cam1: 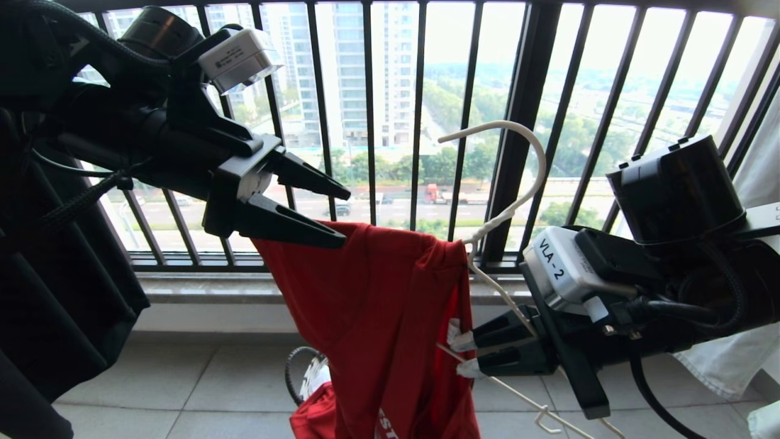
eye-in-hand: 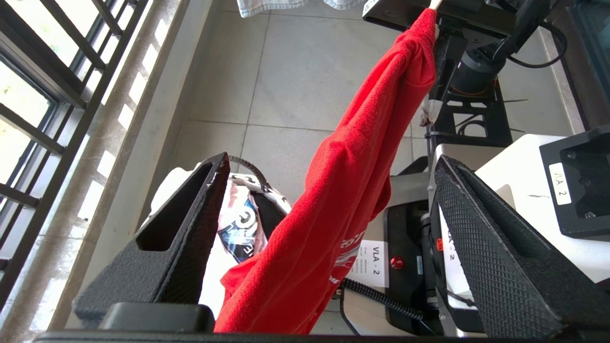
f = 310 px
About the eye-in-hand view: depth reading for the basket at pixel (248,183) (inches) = 26.8
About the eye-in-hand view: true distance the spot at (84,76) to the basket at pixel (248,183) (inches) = 21.8
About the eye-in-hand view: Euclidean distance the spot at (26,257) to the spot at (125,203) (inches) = 9.6
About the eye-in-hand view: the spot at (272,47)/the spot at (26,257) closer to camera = spot at (26,257)
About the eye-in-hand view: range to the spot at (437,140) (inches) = 23.5
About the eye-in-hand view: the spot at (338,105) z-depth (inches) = 47.4
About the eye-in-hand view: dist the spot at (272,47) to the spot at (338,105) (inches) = 15.5
